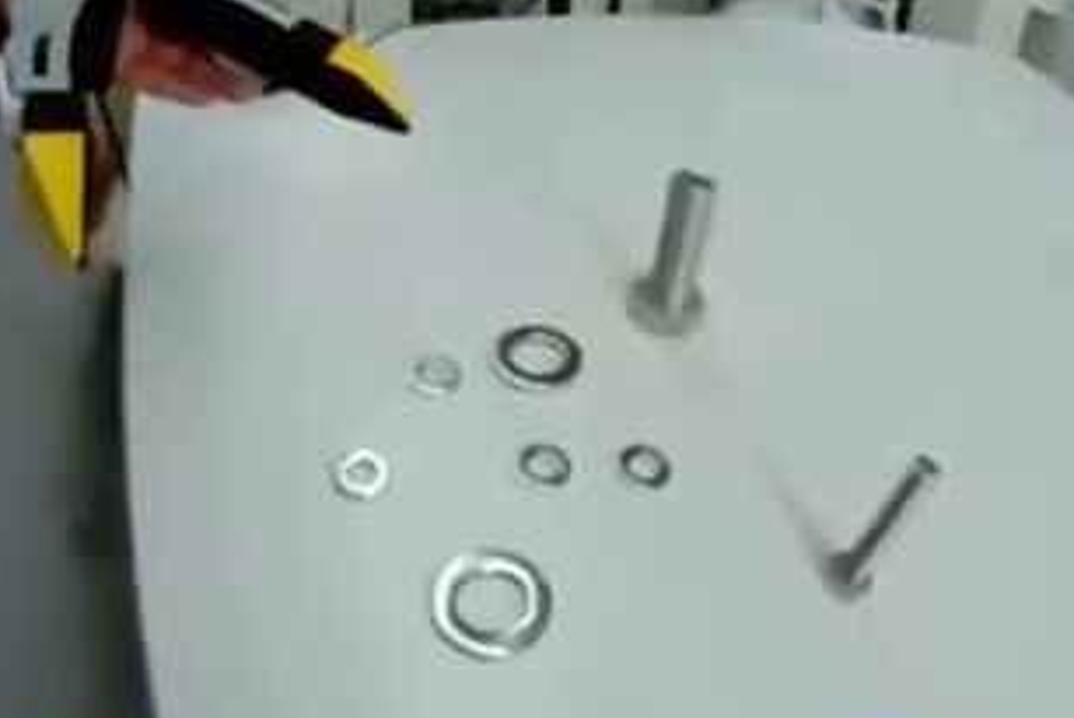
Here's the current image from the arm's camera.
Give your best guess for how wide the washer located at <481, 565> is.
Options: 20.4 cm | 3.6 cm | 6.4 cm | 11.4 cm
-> 3.6 cm
